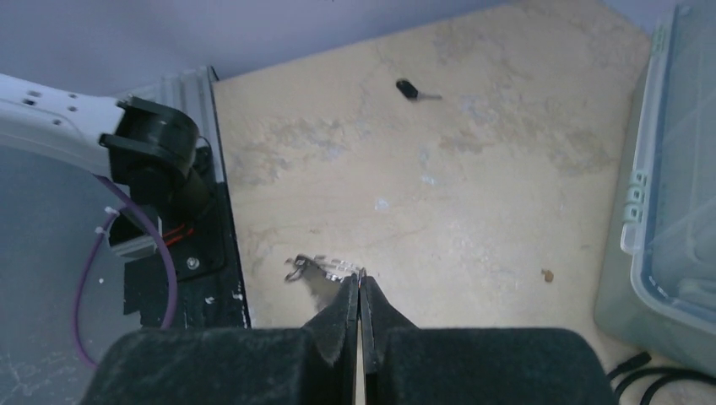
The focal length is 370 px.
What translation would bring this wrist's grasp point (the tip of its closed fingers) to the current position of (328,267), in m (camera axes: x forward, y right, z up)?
(0.269, -0.039, -0.032)

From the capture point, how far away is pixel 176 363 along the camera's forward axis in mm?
32

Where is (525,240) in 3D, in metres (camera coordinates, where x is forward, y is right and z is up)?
(0.412, 0.182, -0.039)

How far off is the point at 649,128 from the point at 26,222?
73.5 cm

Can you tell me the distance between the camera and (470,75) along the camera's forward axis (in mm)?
577

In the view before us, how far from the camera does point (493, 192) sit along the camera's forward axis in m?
0.451

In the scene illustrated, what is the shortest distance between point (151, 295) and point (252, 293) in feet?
0.369

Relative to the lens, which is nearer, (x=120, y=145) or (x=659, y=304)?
(x=659, y=304)

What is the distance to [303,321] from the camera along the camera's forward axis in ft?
1.255

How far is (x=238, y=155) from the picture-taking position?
52.1 cm

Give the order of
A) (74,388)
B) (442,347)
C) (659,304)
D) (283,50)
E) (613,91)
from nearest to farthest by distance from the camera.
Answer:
(442,347), (659,304), (74,388), (613,91), (283,50)

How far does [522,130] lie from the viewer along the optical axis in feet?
1.655

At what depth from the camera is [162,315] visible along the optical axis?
0.390m

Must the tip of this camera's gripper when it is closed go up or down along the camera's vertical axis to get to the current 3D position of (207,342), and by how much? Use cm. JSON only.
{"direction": "up", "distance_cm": 2.3}

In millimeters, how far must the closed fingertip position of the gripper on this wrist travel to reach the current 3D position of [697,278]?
239

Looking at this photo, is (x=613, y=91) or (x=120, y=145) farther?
(x=613, y=91)

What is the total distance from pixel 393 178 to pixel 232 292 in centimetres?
23.6

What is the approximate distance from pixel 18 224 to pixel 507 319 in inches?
24.19

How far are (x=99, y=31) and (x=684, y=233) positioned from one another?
0.735 meters

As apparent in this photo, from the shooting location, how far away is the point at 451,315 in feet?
1.225

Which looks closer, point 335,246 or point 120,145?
point 120,145

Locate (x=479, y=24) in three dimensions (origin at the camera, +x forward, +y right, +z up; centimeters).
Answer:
(65.3, 20.6, 32.8)

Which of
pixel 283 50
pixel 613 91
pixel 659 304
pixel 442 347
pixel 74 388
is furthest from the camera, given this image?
pixel 283 50

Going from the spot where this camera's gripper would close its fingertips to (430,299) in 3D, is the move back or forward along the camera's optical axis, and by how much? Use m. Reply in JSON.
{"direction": "forward", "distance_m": 0.237}

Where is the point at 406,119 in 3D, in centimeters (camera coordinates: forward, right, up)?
(53.4, 6.1, 12.7)

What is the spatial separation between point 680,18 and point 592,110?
5.22 inches

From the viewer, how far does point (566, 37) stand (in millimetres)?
613
